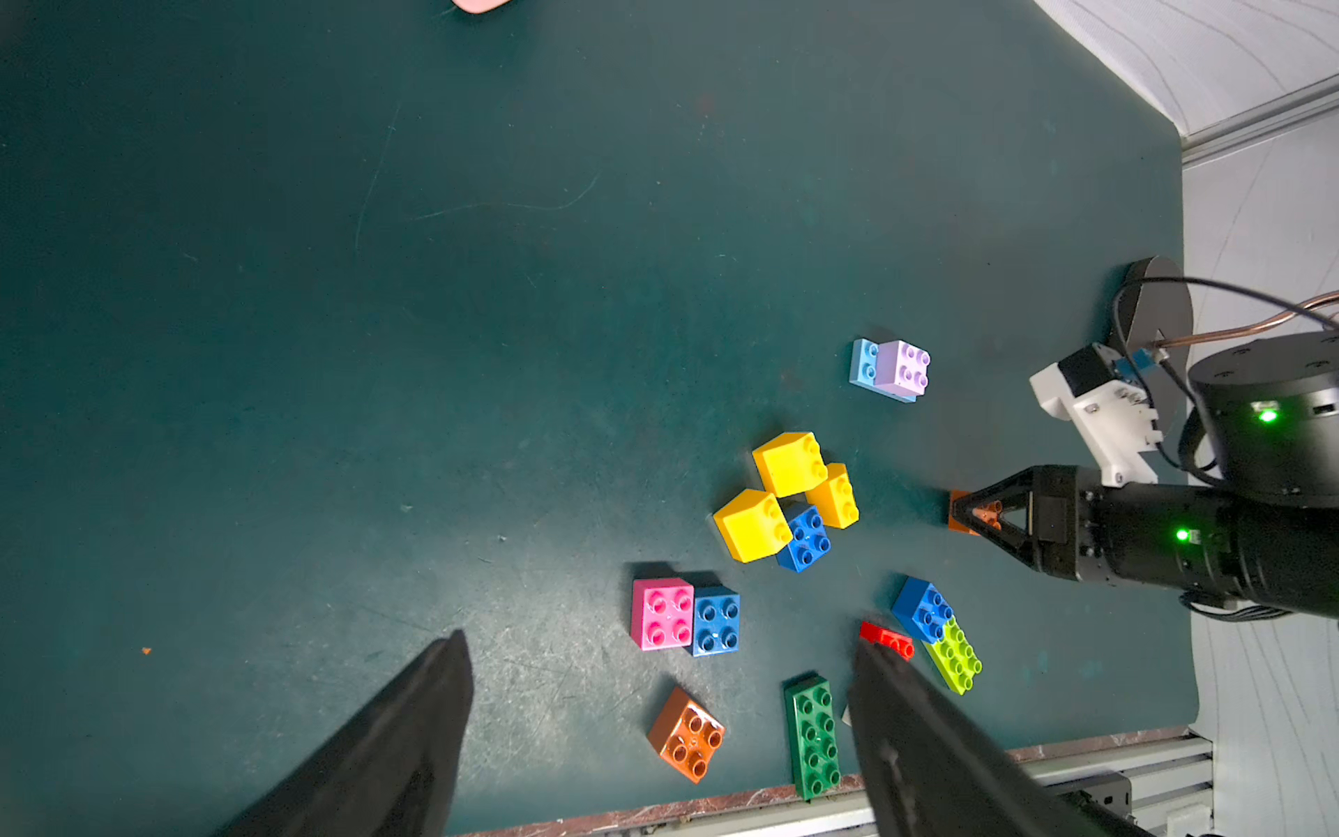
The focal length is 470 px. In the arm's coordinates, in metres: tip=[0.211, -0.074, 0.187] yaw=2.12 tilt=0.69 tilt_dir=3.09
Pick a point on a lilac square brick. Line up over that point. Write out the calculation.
Lilac square brick: at (904, 361)
Where the gripper would land: (528, 537)
Offset right in the picture ≈ 0.261 m
Offset up in the picture ≈ 0.102 m
Picture right, in the arm's axes = (cos(yaw), sin(yaw)) = (cos(2.12), sin(2.12)) = (-0.522, 0.853)
Picture up, in the arm's axes = (-sin(yaw), cos(yaw)) = (-0.853, -0.522)
Move = offset right × picture right + offset up × picture up = 0.261 × (-0.522, 0.853) + 0.102 × (-0.853, -0.522) = (-0.223, 0.169) m
New position = tip + move = (0.211, -0.074) + (-0.223, 0.169) = (-0.012, 0.095) m
Distance to move = √((-0.223)² + 0.169²) = 0.280 m
Lined up already (within 0.02 m)? 0.280 ≥ 0.02, so no
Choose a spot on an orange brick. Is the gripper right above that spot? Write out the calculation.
Orange brick: at (685, 736)
Where the gripper would land: (528, 537)
Offset right in the picture ≈ 0.087 m
Offset up in the picture ≈ -0.109 m
Picture right, in the arm's axes = (cos(yaw), sin(yaw)) = (cos(2.12), sin(2.12)) = (-0.522, 0.853)
Picture up, in the arm's axes = (-sin(yaw), cos(yaw)) = (-0.853, -0.522)
Move = offset right × picture right + offset up × picture up = 0.087 × (-0.522, 0.853) + (-0.109) × (-0.853, -0.522) = (0.048, 0.131) m
New position = tip + move = (0.211, -0.074) + (0.048, 0.131) = (0.259, 0.057) m
Distance to move = √(0.048² + 0.131²) = 0.140 m
Lined up (within 0.02 m)? 0.140 ≥ 0.02, so no
